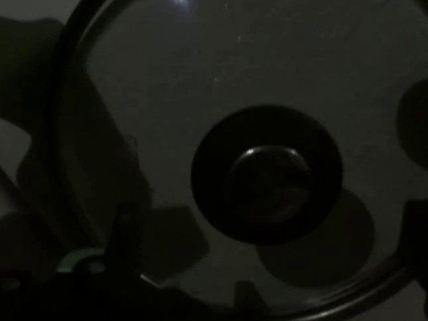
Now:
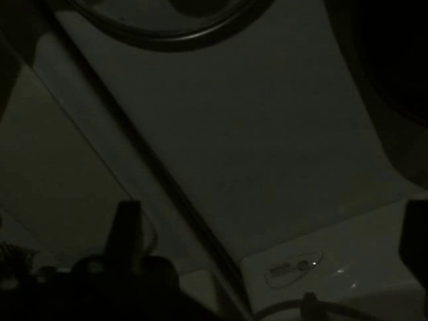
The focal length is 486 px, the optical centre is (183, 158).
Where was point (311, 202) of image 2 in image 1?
out of view
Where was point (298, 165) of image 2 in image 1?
out of view
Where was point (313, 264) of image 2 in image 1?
out of view
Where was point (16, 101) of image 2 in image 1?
out of view
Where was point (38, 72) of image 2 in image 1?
out of view
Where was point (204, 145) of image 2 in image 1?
out of view
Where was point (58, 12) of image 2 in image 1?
hidden
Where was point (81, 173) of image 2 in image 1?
out of view
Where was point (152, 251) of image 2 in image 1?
out of view
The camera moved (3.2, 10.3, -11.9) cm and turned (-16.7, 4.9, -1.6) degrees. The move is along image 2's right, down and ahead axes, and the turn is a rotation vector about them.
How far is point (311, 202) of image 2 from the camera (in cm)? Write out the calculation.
Match in image 1: out of view, so can't triangulate
Depth by eye ≈ 47.8 cm
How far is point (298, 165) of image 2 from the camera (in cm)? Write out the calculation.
Match in image 1: out of view, so can't triangulate
Depth by eye ≈ 45.4 cm
